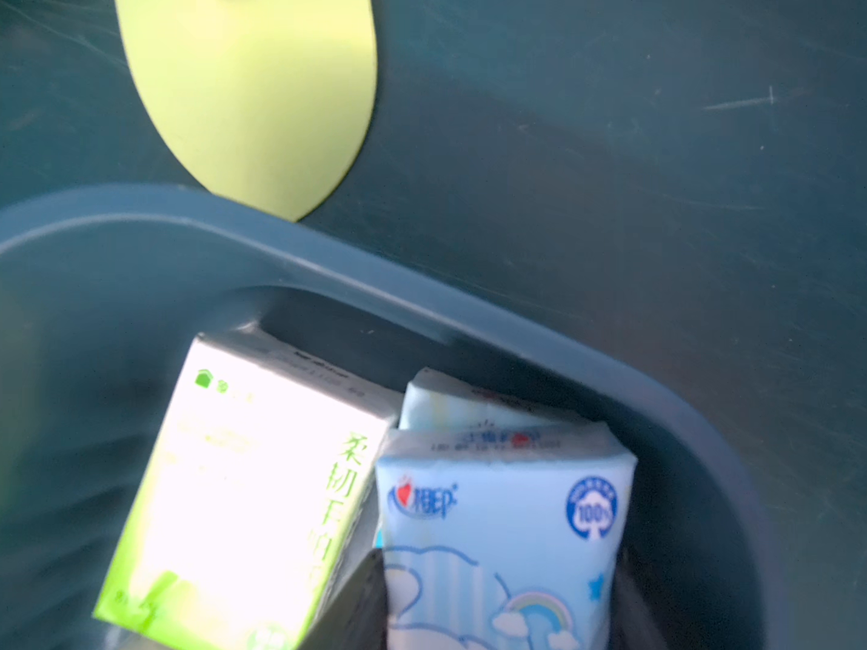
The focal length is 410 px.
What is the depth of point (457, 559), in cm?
7.4
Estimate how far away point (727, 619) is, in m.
0.081
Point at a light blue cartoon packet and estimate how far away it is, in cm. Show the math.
Pixel: (505, 506)
Opposite edges: (386, 575), (611, 575)
Size in pixels = 611 - 386 = 225 px
Real size ≈ 4.2 cm
Distance from the camera = focal length * real size / size in pixels = 410 * 4.2 / 225 = 7.7 cm
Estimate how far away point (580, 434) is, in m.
0.086
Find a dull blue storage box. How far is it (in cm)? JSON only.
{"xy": [60, 304], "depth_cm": 7.6}
